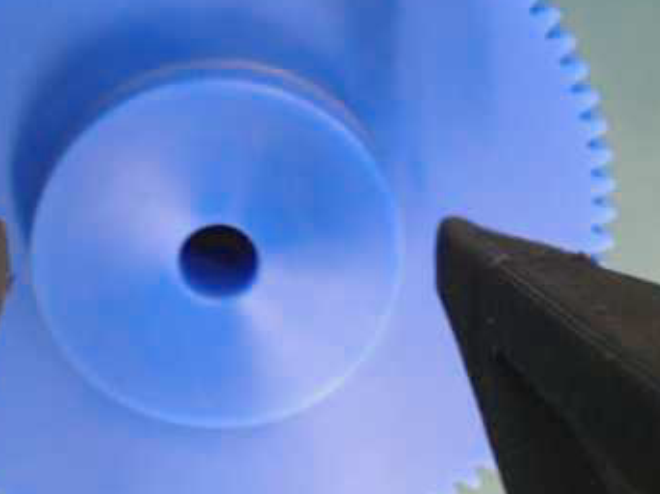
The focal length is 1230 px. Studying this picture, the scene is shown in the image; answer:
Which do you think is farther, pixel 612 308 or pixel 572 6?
pixel 572 6

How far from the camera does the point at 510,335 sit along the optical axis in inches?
5.48

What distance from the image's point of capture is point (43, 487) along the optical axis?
20.6cm

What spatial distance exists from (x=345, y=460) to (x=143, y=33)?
0.259 feet

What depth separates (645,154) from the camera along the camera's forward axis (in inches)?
8.24

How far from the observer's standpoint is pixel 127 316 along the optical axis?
0.19 meters

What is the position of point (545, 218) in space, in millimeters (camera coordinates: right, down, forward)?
(34, -5, 199)

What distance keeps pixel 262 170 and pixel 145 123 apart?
19mm

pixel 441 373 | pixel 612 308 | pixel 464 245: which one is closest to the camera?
pixel 612 308

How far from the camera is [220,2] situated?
0.18 meters

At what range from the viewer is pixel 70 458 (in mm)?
204

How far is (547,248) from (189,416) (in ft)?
0.24

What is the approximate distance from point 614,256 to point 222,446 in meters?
0.07

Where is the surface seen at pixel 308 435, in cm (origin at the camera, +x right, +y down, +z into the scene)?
(-0.4, 3.1, 20.6)

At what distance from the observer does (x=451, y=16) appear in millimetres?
186

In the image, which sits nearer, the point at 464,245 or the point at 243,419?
the point at 464,245

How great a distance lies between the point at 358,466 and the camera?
0.686ft

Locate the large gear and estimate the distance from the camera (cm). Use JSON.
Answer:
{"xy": [216, 39], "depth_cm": 18.4}
